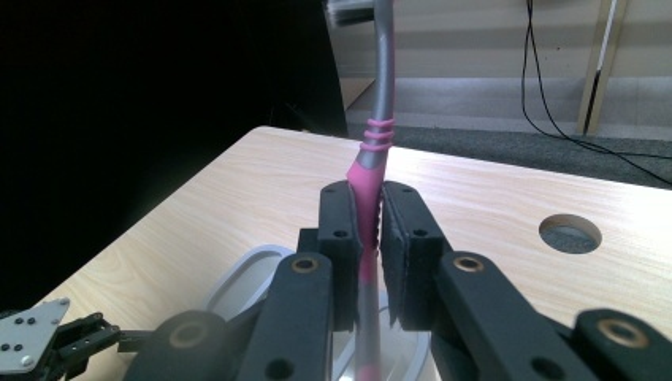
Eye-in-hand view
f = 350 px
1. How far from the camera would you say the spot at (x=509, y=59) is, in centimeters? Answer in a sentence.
The z-distance from the camera to the spot at (x=509, y=59) is 130.2 cm.
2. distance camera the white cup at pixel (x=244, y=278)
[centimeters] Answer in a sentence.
The camera sees the white cup at pixel (x=244, y=278) at a depth of 25.9 cm.
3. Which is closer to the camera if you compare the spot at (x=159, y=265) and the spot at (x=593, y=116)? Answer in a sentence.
Looking at the spot at (x=159, y=265) and the spot at (x=593, y=116), what sits nearer the lens is the spot at (x=159, y=265).
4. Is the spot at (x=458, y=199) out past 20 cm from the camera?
yes
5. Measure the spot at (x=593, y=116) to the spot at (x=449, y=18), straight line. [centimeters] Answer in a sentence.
A straight line from the spot at (x=593, y=116) to the spot at (x=449, y=18) would be 65.9 cm long.
